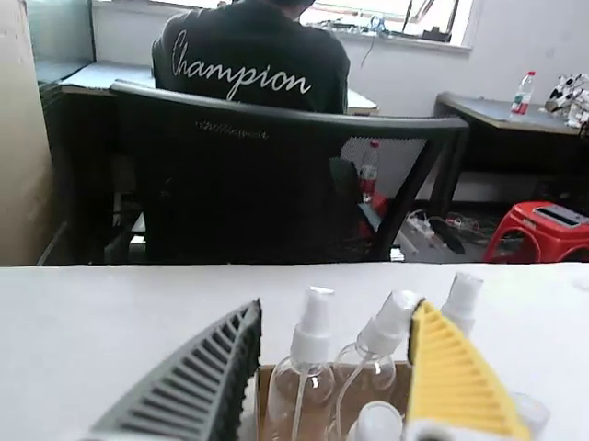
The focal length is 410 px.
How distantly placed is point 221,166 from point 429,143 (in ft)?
0.915

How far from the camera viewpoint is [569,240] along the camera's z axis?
4.090 feet

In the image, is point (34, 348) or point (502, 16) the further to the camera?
point (502, 16)

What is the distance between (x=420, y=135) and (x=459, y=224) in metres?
1.446

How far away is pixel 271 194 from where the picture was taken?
590 mm

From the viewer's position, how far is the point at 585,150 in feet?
5.349

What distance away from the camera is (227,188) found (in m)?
0.579

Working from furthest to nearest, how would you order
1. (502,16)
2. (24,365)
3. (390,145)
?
(502,16) > (390,145) > (24,365)

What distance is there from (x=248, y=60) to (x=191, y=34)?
0.101 m

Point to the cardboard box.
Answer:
[264,404]

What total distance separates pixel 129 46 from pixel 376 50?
102.6 cm

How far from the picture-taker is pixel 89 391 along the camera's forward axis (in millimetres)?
347

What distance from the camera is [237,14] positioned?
68.6cm

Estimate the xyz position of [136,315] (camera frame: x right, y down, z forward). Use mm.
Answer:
(-163, 96, 432)

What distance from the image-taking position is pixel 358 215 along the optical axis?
25.34 inches

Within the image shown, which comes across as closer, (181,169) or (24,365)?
(24,365)

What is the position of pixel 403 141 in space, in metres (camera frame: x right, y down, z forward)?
(0.143, -0.108, 0.543)

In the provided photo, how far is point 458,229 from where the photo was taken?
1813 mm
